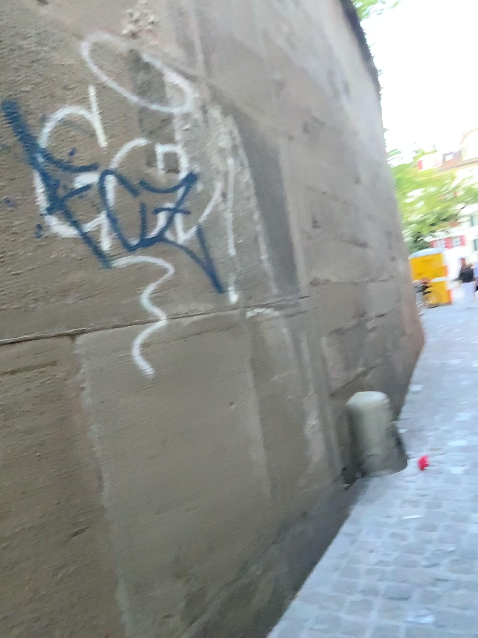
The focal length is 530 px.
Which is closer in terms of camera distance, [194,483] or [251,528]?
[194,483]

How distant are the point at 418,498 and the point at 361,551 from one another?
577 millimetres

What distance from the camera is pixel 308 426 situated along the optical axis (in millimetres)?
2535

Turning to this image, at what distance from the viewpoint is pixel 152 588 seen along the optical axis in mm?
1463

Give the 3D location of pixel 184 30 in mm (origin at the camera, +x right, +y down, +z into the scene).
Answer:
(-191, -1003, 1891)

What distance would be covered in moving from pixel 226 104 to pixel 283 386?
1216 mm

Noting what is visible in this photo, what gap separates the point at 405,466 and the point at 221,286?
1.91 metres

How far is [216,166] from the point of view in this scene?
2.09 metres

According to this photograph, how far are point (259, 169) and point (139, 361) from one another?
124 centimetres

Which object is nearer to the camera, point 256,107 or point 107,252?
point 107,252

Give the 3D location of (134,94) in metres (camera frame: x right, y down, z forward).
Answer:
(-0.35, -0.73, 1.79)

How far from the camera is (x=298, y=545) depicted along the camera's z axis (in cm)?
225

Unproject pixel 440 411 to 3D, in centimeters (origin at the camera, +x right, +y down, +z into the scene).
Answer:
(159, 77, 415)

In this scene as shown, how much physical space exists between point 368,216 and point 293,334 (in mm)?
1987

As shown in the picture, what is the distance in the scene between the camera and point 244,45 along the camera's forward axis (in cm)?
238

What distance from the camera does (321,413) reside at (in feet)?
8.53

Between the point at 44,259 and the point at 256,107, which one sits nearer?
the point at 44,259

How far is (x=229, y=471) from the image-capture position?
1886 mm

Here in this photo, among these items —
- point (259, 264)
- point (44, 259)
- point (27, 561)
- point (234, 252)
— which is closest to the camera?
point (27, 561)

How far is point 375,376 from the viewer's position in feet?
12.2

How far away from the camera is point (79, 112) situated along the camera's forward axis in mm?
1486

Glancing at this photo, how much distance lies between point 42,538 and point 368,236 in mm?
3354

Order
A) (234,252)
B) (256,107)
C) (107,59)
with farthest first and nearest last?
(256,107) → (234,252) → (107,59)
